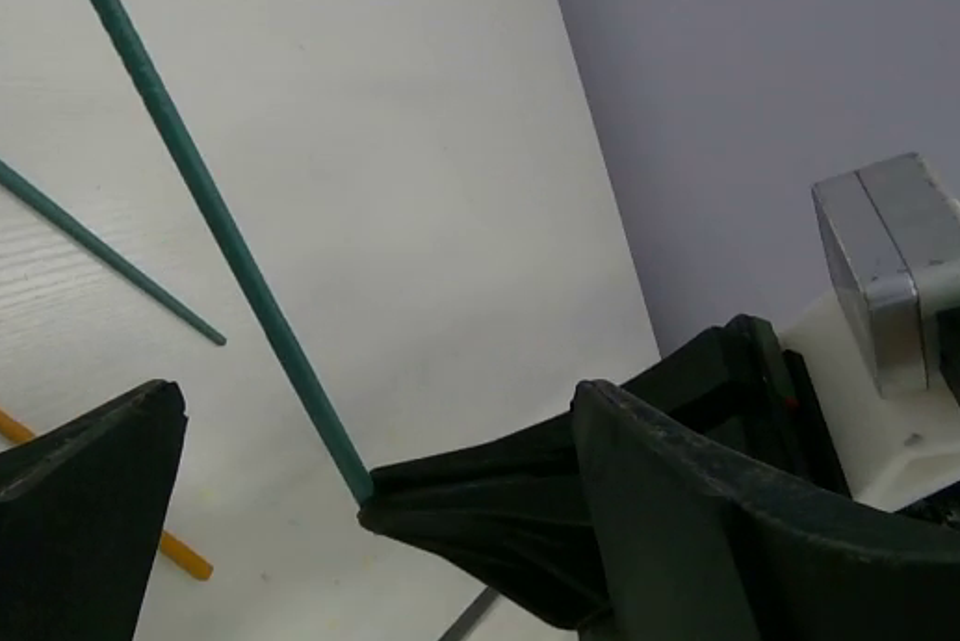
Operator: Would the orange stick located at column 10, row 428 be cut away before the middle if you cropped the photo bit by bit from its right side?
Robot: no
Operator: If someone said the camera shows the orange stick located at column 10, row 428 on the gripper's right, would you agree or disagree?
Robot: disagree
